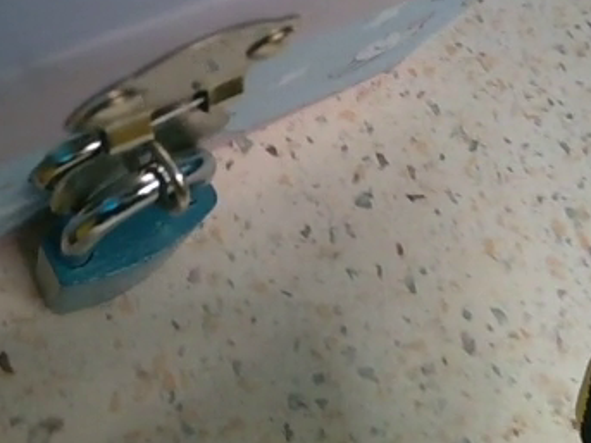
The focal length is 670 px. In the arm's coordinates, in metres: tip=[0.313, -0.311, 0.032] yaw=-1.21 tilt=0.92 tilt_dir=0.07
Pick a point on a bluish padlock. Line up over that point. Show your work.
Bluish padlock: at (121, 240)
Spot straight below the gripper: (205, 390)
Error right in the picture ≈ -0.020 m
Error up in the picture ≈ 0.017 m
Picture right, in the arm's axes = (cos(yaw), sin(yaw)) = (cos(-1.21), sin(-1.21)) = (0.353, -0.936)
Picture up, in the arm's axes = (-sin(yaw), cos(yaw)) = (0.936, 0.353)
Move = error right × picture right + error up × picture up = -0.020 × (0.353, -0.936) + 0.017 × (0.936, 0.353) = (0.009, 0.025) m
New position = tip + move = (0.313, -0.311) + (0.009, 0.025) = (0.322, -0.286) m
Length of the move = √(0.009² + 0.025²) = 0.027 m
Lined up before the move (within 0.02 m)? 0.027 ≥ 0.02, so no
